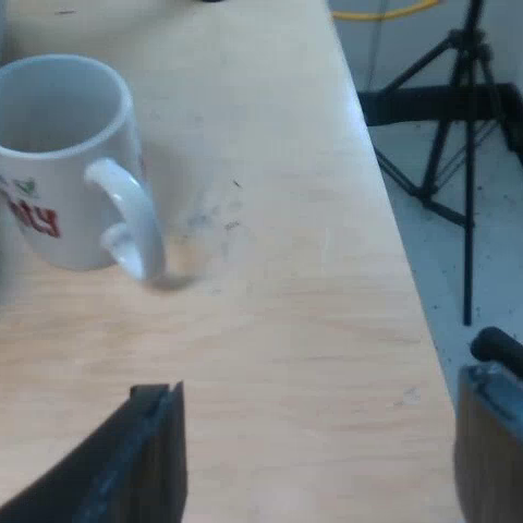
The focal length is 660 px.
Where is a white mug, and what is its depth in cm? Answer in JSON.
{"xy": [52, 154], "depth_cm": 33.3}
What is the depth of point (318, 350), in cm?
38.5
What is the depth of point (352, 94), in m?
0.522
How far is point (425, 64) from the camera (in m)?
1.187
